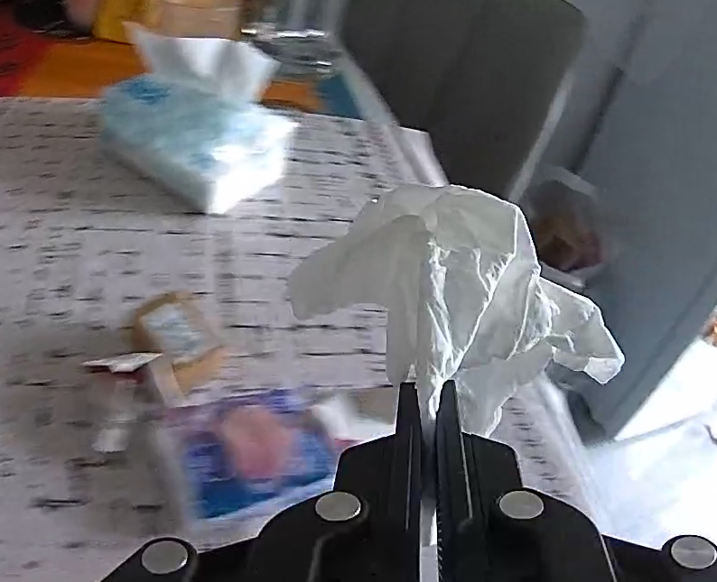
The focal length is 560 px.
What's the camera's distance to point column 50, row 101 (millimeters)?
466 millimeters
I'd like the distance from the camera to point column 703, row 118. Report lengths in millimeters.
938 millimeters
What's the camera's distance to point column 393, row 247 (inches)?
5.5 inches
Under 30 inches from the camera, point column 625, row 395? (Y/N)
N
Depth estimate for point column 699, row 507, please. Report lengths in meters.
1.152 meters
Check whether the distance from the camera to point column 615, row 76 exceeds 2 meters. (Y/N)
N
